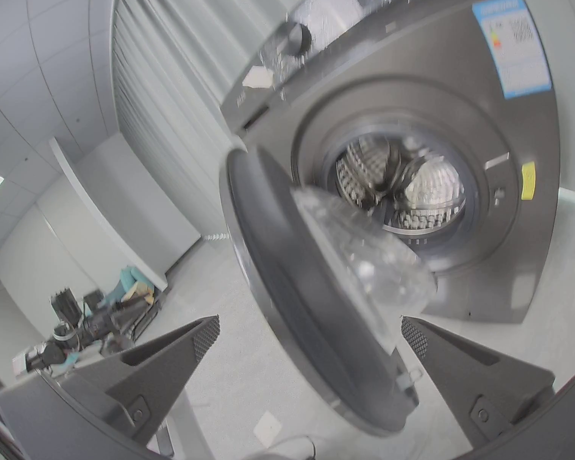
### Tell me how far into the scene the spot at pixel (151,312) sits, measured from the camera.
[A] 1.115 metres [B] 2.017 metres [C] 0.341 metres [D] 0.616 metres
[B] 2.017 metres

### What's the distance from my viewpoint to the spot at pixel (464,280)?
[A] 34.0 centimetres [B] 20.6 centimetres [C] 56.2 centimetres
[A] 34.0 centimetres

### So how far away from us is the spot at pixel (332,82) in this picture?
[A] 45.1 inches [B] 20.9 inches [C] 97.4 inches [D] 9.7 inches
[D] 9.7 inches

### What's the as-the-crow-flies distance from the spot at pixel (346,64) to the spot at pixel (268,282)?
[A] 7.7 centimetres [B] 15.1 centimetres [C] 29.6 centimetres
[C] 29.6 centimetres

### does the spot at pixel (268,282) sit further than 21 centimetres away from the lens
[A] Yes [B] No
[B] No

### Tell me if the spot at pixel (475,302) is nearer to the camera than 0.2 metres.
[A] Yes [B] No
[B] No

